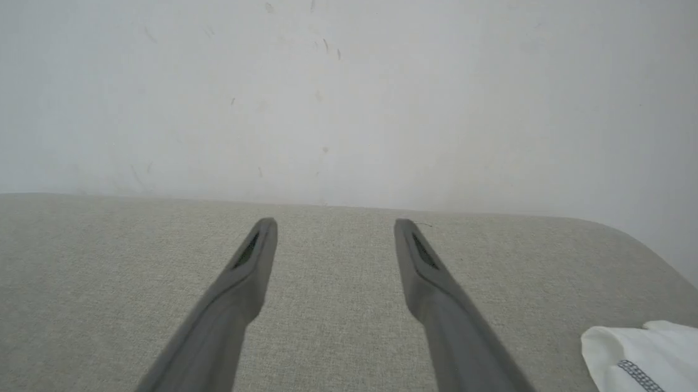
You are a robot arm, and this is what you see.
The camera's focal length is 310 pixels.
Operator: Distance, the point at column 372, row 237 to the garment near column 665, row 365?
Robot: 251 mm
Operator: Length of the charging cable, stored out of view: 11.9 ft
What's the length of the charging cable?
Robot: 11.9 ft
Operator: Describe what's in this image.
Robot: Two dark gripper fingers reach over a grey-beige fabric-like surface against a scuffed pale wall, with a white cloth item with a dark patterned band partly visible at the lower right.
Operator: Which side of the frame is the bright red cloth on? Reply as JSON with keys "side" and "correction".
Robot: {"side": "right", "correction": "the cloth is white, not bright red"}
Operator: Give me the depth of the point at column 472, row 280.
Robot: 303 mm
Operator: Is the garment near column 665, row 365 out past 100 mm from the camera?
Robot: yep
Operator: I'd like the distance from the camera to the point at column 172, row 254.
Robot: 323 mm
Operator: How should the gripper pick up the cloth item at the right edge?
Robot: Pinch a raised fold gently
